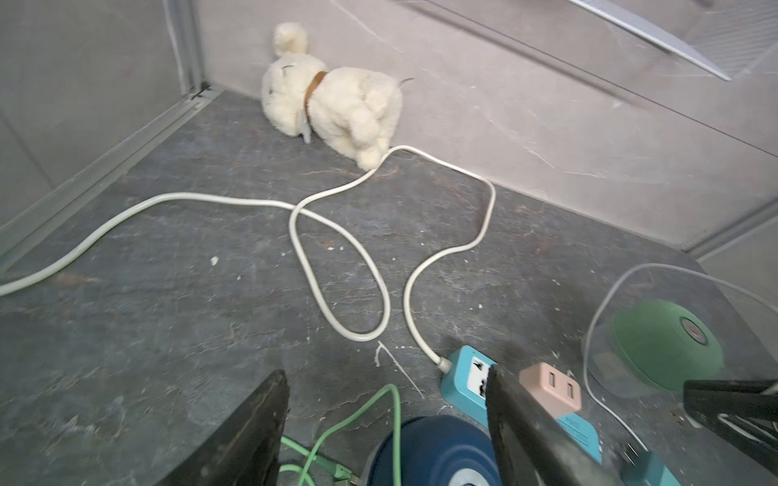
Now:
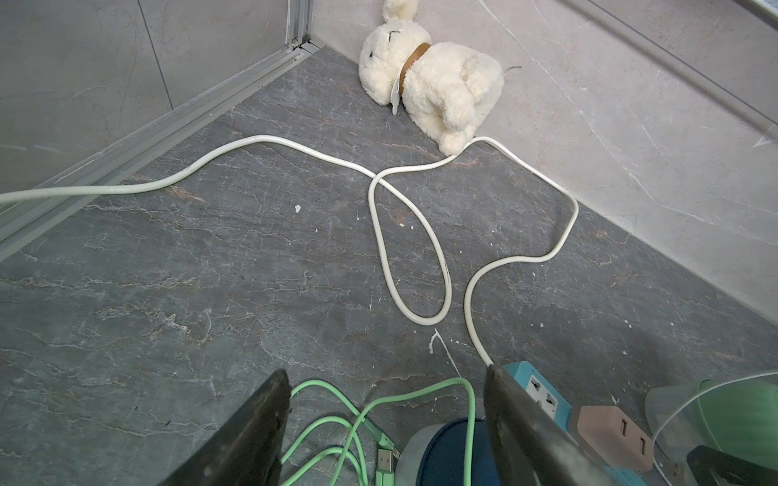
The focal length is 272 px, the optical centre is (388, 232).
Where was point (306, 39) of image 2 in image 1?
[205, 86]
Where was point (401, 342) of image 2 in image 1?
[346, 365]
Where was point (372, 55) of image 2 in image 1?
[272, 91]
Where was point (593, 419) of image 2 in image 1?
[529, 380]
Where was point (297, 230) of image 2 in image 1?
[216, 283]
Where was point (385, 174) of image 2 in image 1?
[306, 203]
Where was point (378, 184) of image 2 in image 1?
[300, 214]
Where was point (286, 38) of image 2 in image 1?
[182, 89]
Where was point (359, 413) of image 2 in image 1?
[309, 452]
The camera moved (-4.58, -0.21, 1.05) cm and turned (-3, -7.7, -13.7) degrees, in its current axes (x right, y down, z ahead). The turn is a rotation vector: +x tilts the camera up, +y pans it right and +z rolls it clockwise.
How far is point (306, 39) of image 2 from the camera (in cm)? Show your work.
Match in image 1: (205, 86)
Lens distortion: small, but non-square pixels can throw off triangulation
Depth ≈ 54.0 cm
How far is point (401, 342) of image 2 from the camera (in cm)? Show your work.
Match in image 1: (346, 365)
Lens distortion: small, but non-square pixels can throw off triangulation
Depth ≈ 27.6 cm
